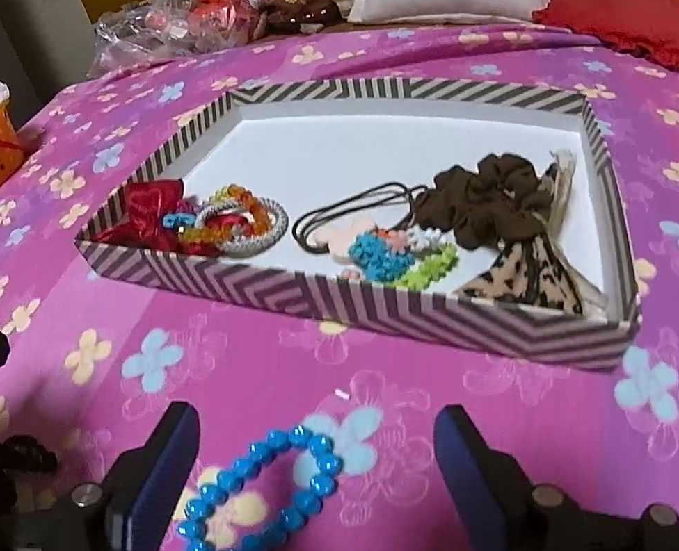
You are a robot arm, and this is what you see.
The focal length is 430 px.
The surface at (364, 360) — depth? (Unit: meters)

It's about 0.192 m away.

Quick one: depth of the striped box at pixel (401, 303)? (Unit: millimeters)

It's about 173 mm away.

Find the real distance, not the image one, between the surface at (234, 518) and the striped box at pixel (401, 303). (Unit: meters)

Approximately 0.112 m.

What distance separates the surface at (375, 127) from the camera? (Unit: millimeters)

I'd estimate 339 mm.

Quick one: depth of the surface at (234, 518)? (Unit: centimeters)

Around 14.7 cm.

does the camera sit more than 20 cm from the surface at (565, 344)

no

